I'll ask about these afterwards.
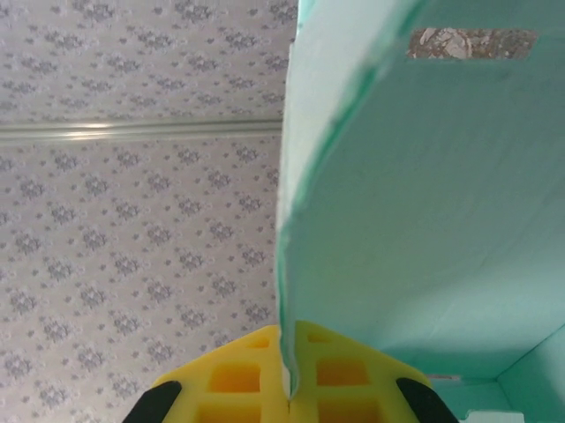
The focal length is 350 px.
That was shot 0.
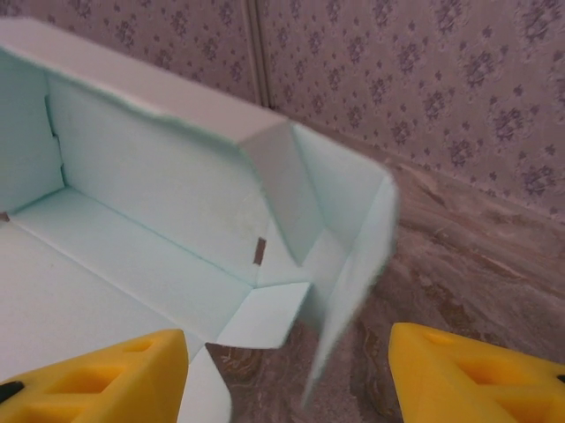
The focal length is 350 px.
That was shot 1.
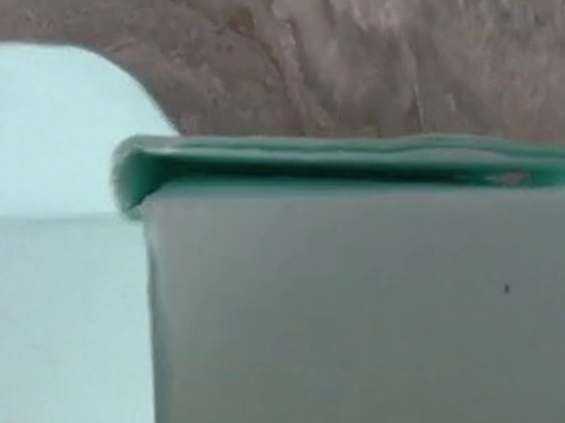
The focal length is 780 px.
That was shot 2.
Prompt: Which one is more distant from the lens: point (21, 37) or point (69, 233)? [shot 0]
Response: It would be point (69, 233).

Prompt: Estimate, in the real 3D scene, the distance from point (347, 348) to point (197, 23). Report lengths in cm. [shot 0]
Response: Roughly 53.6 centimeters in a straight line.

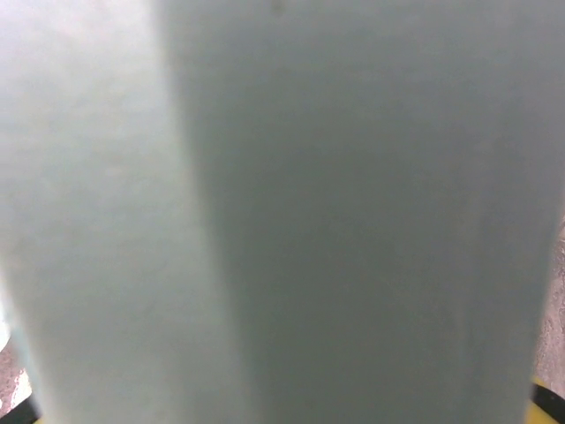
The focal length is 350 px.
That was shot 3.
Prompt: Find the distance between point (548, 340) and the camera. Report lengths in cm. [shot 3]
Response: It's roughly 26.7 centimeters from the lens.

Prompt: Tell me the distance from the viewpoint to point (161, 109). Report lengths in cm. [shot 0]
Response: That's 71.3 centimeters.

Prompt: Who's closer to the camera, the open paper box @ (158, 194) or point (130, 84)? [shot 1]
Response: Point (130, 84) is closer.

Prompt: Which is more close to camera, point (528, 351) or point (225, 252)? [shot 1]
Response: The closer one is point (225, 252).

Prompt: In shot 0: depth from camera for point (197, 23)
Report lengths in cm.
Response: It's roughly 49.6 centimeters from the lens.

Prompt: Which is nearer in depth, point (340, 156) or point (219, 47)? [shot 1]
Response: It looks like point (340, 156) is nearer.

